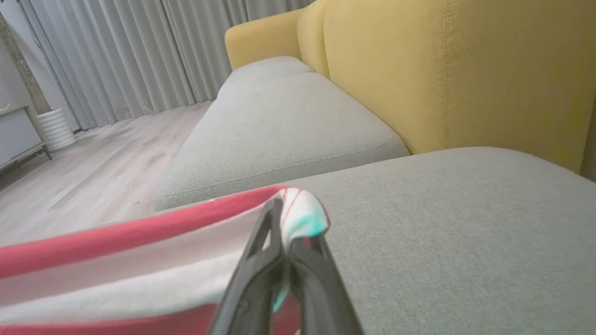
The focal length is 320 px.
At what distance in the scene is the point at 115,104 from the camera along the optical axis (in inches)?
143.79

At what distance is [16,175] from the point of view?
2469 millimetres

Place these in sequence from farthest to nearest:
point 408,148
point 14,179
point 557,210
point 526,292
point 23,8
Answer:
1. point 23,8
2. point 14,179
3. point 408,148
4. point 557,210
5. point 526,292

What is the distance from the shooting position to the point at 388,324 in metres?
0.226

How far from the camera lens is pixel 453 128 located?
1.927 feet

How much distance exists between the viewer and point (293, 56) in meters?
2.726

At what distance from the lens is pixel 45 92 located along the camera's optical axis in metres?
3.176

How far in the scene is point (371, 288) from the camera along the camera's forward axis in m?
0.256

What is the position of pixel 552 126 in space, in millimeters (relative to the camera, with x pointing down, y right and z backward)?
(-74, 455, -585)

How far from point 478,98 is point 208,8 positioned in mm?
3498

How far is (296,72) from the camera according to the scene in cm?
161.6

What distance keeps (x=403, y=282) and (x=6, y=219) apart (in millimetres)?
2164

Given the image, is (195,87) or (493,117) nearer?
(493,117)

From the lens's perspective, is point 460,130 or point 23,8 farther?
point 23,8

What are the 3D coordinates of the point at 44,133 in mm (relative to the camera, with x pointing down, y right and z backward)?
(-311, -2270, -2736)

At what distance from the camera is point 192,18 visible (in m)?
3.432

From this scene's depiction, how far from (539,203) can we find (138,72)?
3.980 metres

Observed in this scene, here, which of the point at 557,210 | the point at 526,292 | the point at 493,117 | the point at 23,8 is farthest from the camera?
the point at 23,8

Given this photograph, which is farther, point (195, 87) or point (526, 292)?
point (195, 87)

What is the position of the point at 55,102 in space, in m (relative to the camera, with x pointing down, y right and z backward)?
(-0.712, -2.622, -3.327)

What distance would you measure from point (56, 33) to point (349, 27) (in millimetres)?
3678

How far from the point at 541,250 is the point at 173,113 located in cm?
362.9

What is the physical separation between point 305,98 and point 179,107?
3.116 meters
